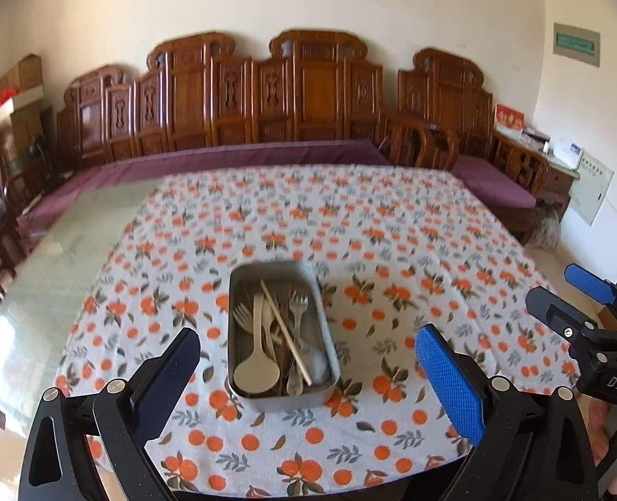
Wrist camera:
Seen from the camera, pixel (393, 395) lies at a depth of 29 cm.
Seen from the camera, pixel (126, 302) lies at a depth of 39 cm.
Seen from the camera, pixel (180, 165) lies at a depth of 113 cm.
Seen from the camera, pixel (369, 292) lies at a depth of 43 cm.
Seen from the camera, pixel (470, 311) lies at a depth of 39 cm.
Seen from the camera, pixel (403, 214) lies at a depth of 62 cm.
